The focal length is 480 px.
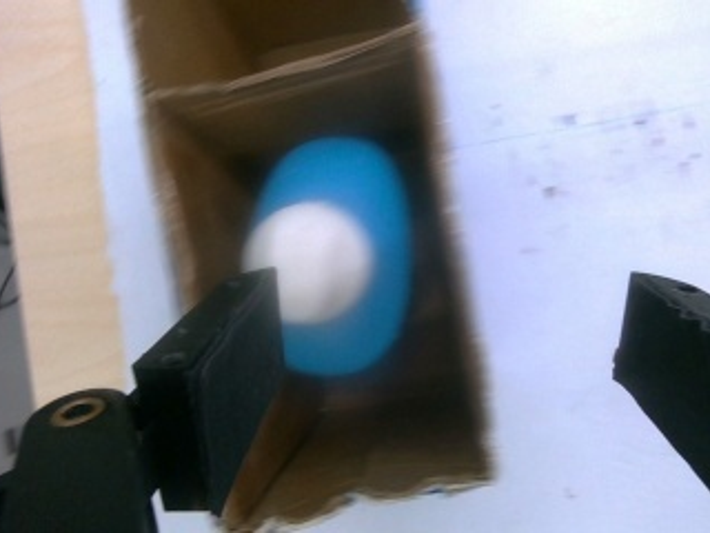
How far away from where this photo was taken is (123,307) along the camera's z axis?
34.5cm

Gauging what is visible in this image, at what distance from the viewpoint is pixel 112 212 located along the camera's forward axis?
1.153 feet

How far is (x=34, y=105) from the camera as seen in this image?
37.4cm

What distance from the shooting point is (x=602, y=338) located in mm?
306

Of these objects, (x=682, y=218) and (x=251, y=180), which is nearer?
(x=251, y=180)

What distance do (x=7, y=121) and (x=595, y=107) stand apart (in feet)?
1.391

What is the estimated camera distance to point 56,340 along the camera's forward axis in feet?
1.198

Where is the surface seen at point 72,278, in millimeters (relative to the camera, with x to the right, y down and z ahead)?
(-203, 9, 365)

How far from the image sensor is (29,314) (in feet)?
1.210

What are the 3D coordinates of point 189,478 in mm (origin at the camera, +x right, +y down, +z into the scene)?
(-24, 31, 73)

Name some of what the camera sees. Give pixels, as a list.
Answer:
- white cap (336, 260)

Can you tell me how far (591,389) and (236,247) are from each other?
0.800 ft

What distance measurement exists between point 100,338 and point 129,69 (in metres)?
0.193

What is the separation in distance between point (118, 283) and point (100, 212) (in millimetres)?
57

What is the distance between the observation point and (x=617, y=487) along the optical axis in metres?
0.300

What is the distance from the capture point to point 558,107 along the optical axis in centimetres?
31.6

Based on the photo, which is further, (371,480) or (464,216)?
(464,216)

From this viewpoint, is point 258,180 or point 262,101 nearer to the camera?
point 262,101
